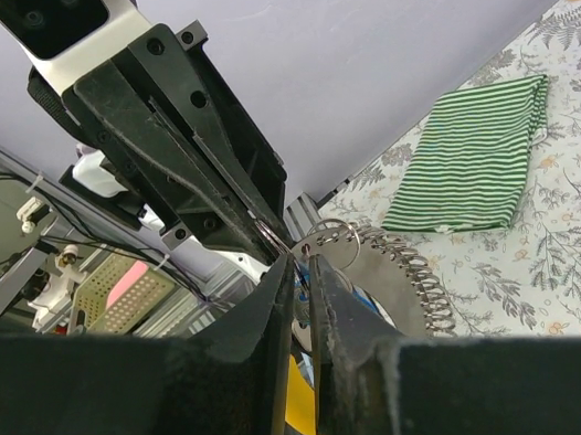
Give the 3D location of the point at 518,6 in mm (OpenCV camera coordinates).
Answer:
(425, -394, 776)

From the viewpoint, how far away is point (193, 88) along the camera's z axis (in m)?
0.196

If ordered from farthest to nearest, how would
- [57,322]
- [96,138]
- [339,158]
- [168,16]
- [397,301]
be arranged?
[57,322]
[339,158]
[168,16]
[96,138]
[397,301]

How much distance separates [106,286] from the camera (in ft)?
3.903

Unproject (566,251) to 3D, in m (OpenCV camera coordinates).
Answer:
(0.312, 0.038, 0.475)

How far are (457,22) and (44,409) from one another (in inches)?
34.71

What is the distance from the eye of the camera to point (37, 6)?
0.190 m

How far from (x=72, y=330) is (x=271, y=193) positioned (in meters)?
1.006

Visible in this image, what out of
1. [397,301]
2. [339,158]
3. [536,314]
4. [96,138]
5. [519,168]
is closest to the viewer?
[397,301]

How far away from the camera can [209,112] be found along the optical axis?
193 millimetres

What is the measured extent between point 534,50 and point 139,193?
713mm

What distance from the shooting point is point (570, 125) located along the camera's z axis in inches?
22.14

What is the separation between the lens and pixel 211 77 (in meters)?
0.225

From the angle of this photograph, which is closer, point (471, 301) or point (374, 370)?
point (374, 370)

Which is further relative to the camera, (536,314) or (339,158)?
(339,158)

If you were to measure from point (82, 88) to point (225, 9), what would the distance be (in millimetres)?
537

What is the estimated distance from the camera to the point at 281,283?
0.374 feet

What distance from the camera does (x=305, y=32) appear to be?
70.9cm

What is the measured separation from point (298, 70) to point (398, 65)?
189mm

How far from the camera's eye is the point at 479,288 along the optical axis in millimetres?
518

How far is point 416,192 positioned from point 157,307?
0.652 meters

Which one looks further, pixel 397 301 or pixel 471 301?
pixel 471 301

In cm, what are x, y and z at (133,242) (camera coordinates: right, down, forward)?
(-29.2, 4.6, 81.4)
